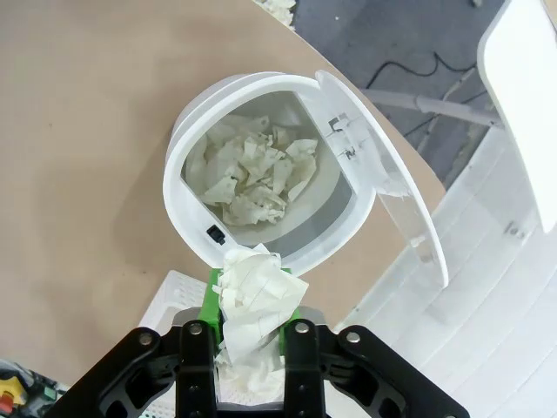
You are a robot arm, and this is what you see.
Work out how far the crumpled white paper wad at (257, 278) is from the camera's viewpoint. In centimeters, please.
From the viewpoint of this photo, the crumpled white paper wad at (257, 278) is 11.7 centimetres away.
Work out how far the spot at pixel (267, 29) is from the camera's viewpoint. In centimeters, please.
From the viewpoint of this photo, the spot at pixel (267, 29) is 26.7 centimetres away.
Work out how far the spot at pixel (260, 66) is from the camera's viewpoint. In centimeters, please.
From the viewpoint of this photo, the spot at pixel (260, 66) is 28.2 centimetres away.
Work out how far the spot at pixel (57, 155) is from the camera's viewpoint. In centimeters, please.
From the viewpoint of this photo, the spot at pixel (57, 155) is 25.7 centimetres away.
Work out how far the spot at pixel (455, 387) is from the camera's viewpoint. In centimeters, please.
From the viewpoint of this photo, the spot at pixel (455, 387) is 103.2 centimetres away.
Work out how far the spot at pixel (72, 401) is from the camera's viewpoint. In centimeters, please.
From the viewpoint of this photo, the spot at pixel (72, 401) is 6.4 centimetres away.
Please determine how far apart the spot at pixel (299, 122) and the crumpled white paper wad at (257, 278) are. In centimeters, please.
The distance of the spot at pixel (299, 122) from the crumpled white paper wad at (257, 278) is about 18.1 centimetres.
